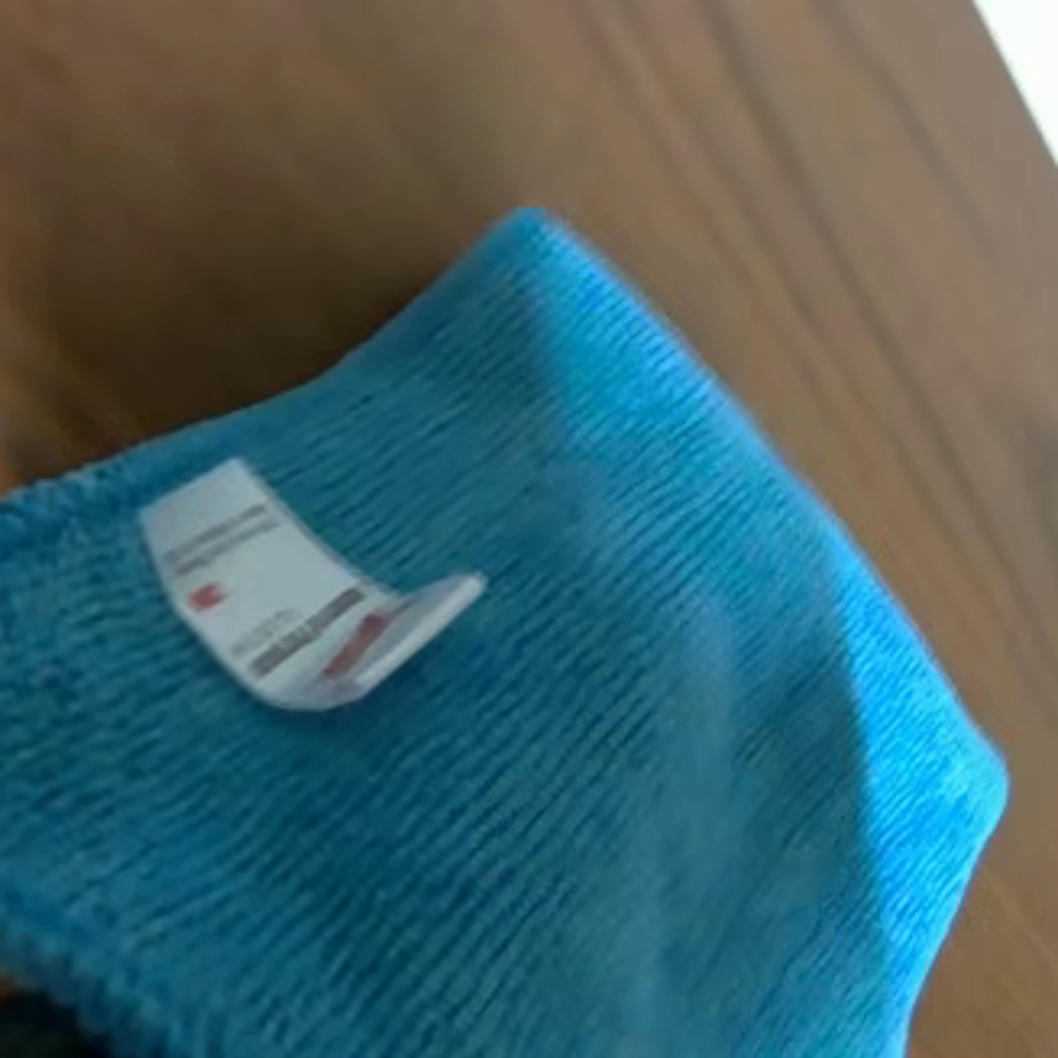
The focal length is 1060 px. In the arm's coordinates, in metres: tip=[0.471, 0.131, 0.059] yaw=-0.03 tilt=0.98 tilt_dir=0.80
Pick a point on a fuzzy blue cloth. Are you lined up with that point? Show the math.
Fuzzy blue cloth: at (619, 765)
Spot straight below the gripper: (510, 930)
Offset right in the picture ≈ 0.021 m
Offset up in the picture ≈ 0.019 m
Picture right, in the arm's axes = (cos(yaw), sin(yaw)) = (cos(-0.03), sin(-0.03)) = (1.000, -0.030)
Picture up, in the arm's axes = (-sin(yaw), cos(yaw)) = (0.030, 1.000)
Move = offset right × picture right + offset up × picture up = 0.021 × (1.000, -0.030) + 0.019 × (0.030, 1.000) = (0.022, 0.018) m
Target = tip + move = (0.471, 0.131) + (0.022, 0.018) = (0.493, 0.149) m
Distance to move = √(0.022² + 0.018²) = 0.028 m
Lined up (within 0.02 m)? 0.028 ≥ 0.02, so no
